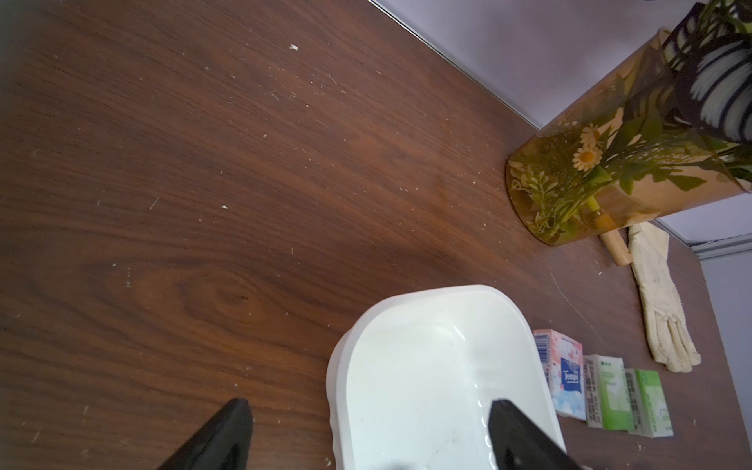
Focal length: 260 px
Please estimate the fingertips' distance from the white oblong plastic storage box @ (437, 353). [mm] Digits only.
158
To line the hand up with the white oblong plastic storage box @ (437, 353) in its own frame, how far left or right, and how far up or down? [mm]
right: 55 and down: 94
